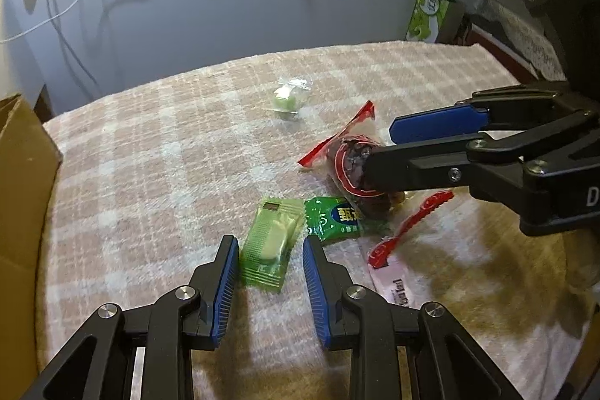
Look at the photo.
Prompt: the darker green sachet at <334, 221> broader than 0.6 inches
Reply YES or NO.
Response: YES

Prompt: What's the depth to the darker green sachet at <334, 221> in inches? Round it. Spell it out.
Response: five inches

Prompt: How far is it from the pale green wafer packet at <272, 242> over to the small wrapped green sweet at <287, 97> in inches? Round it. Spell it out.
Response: four inches

